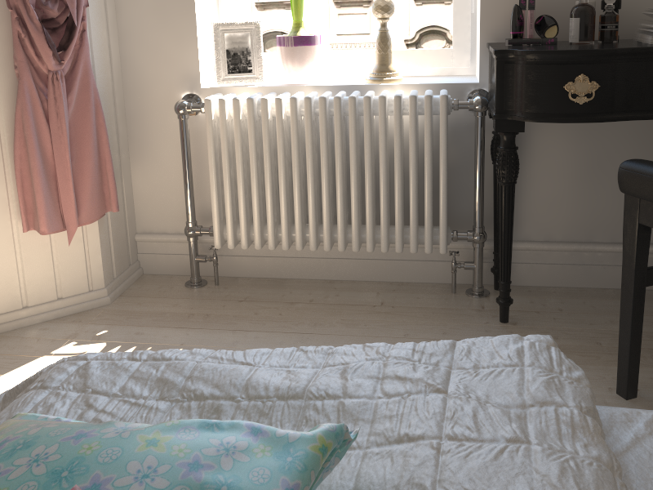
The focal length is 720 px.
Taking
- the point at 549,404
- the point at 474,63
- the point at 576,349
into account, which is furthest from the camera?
the point at 474,63

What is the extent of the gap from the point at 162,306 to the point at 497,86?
50.7 inches

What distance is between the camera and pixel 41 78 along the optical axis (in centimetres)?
213

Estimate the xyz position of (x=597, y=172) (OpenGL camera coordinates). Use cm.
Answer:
(88, 24, -235)

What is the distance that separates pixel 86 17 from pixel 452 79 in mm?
1220

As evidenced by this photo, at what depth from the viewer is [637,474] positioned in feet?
2.51

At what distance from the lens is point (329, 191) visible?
92.5 inches

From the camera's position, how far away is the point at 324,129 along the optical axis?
89.7 inches

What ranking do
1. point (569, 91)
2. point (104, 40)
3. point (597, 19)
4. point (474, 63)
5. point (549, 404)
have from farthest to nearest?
point (474, 63)
point (104, 40)
point (597, 19)
point (569, 91)
point (549, 404)

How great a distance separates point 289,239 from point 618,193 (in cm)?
109

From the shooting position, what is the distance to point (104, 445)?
1.84 ft

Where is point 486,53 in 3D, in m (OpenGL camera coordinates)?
(0.52, 0.62, -2.28)

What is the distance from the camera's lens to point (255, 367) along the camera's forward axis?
922mm

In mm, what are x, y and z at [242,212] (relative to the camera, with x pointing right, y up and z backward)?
(-284, 109, -2417)

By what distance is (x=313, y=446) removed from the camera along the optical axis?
60 cm

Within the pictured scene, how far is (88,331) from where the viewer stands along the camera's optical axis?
2264 millimetres

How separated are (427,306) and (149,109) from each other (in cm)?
118

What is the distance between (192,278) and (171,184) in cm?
35

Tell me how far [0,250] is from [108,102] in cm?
60

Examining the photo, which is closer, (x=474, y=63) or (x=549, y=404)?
(x=549, y=404)

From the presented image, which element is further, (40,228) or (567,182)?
(567,182)

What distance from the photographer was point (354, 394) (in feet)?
2.70

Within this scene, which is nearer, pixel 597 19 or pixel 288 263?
pixel 597 19
